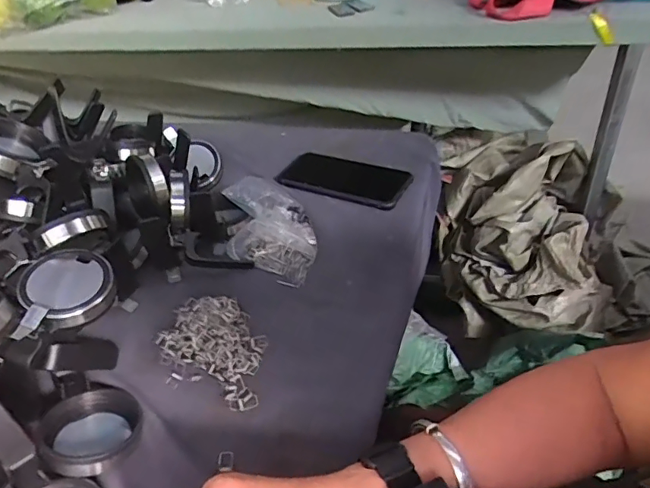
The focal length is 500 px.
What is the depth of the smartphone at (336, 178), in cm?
64.6
